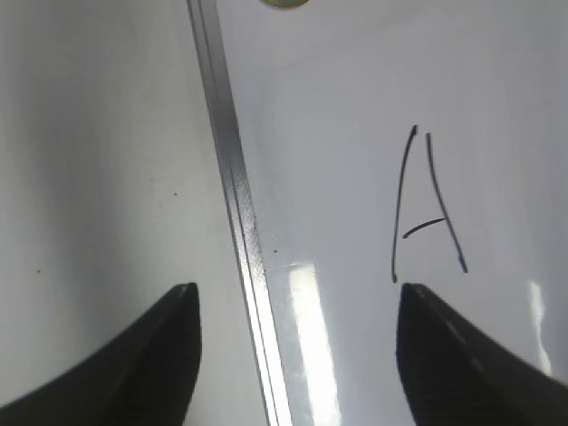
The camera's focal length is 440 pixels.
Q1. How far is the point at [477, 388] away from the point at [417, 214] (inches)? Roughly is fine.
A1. 11 in

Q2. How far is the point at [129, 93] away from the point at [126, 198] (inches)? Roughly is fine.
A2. 3 in

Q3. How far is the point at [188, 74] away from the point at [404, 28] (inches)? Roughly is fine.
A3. 6 in

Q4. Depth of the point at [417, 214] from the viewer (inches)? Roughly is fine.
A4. 13 in

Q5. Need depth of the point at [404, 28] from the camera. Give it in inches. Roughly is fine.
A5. 13 in

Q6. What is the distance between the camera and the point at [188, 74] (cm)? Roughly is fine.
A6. 31 cm

